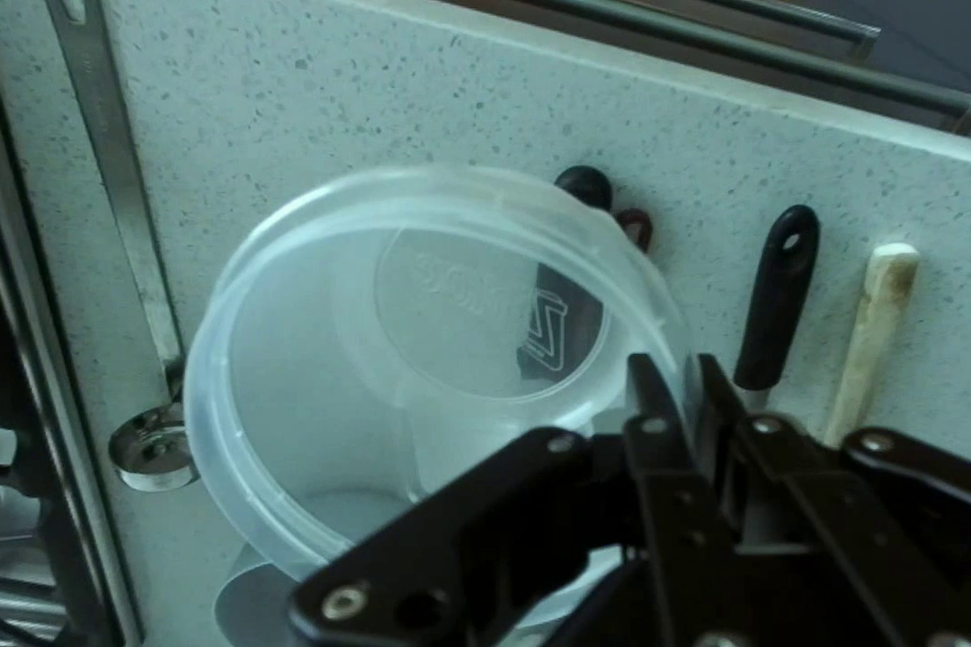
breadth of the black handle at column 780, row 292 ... 0.03 metres
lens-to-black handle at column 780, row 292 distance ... 0.33 metres
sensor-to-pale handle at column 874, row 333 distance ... 0.35 metres
